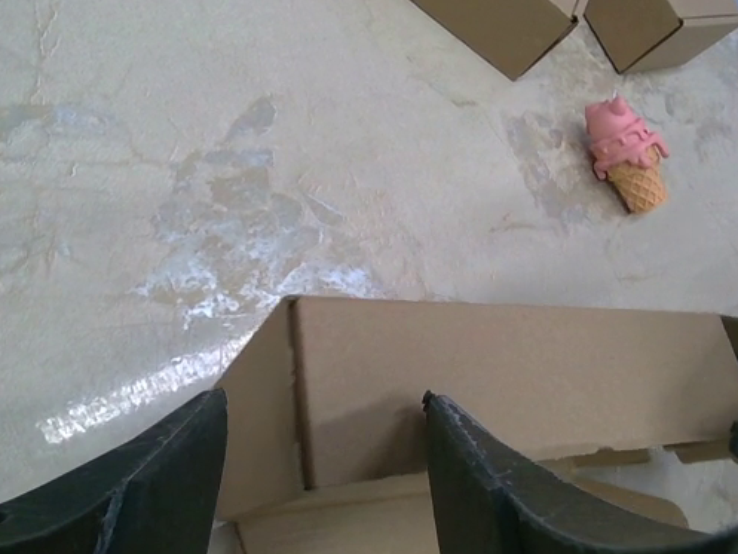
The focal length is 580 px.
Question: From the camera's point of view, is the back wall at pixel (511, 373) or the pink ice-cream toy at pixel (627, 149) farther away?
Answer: The pink ice-cream toy.

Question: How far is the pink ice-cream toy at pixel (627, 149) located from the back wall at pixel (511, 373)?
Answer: Approximately 23.8 centimeters.

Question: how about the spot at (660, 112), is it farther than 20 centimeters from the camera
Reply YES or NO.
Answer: YES.

